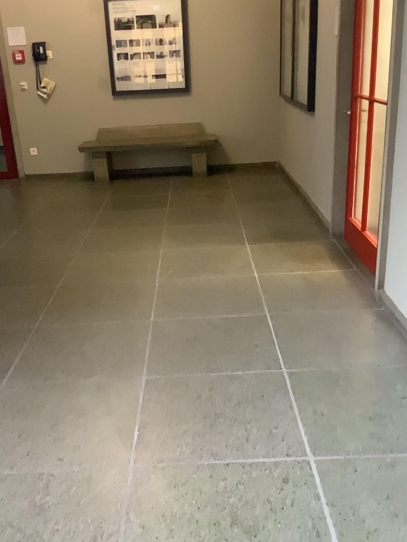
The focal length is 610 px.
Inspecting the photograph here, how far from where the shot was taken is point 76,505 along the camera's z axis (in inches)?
84.5

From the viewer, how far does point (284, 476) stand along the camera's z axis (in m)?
2.24

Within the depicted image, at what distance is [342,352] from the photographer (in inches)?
123

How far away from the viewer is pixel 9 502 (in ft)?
7.13

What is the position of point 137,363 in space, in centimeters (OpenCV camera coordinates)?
(-34, 47, 312)

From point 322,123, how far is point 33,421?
3.34 m

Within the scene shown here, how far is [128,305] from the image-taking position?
12.6 feet

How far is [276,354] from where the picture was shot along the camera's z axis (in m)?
3.15

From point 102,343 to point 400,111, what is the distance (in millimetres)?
1967

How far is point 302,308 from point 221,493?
1700mm

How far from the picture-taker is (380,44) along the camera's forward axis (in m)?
3.36

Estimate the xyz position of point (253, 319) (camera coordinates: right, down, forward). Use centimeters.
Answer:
(29, 28, 356)

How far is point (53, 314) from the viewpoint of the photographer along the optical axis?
12.3 ft

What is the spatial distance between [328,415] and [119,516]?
0.99m

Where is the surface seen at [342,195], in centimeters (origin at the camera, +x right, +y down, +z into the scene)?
(99, -53, 438)

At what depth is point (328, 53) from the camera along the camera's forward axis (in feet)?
15.5

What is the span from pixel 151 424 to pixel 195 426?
189mm
